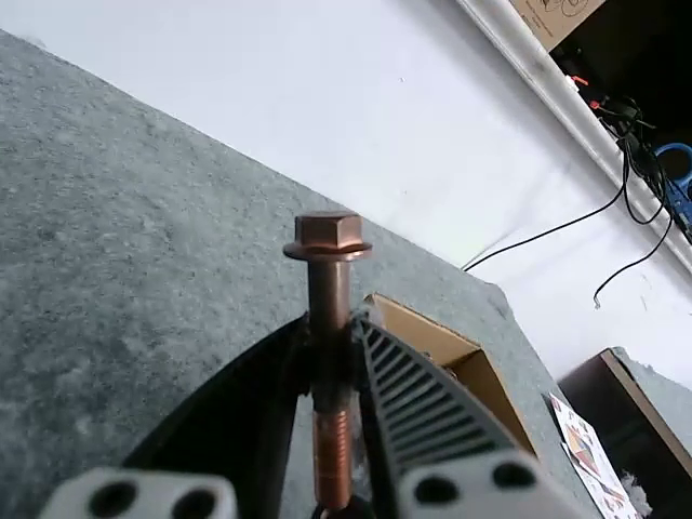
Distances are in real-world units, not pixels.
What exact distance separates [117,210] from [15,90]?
10.9cm

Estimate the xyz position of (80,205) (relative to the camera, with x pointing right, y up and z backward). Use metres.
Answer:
(-0.158, 0.032, -0.291)

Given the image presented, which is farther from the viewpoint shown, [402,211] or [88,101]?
[402,211]

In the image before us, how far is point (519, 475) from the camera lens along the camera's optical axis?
0.246ft

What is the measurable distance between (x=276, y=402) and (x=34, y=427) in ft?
0.489

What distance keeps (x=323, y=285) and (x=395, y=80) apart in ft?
1.405

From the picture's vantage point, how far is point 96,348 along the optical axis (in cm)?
23.4

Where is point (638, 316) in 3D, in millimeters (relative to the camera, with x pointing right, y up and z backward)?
(613, -119, -1033)

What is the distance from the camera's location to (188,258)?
1.063 feet

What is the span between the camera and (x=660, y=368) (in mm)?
1274

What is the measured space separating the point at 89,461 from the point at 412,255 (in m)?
0.479

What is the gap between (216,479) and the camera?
0.240ft

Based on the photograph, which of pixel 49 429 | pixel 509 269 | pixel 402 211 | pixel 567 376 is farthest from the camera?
pixel 567 376

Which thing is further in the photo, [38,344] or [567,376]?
[567,376]

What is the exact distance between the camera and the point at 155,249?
1.013 feet

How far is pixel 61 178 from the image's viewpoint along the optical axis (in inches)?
11.61

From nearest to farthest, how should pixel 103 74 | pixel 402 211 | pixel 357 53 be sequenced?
pixel 103 74, pixel 357 53, pixel 402 211

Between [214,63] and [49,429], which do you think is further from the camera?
[214,63]

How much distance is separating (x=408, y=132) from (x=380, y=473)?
50.0cm

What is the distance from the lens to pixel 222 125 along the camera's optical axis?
463mm

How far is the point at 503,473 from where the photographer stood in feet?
0.249

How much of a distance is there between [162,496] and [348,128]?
0.477m

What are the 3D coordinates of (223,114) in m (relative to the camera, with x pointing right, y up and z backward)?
(-0.116, 0.136, -0.455)
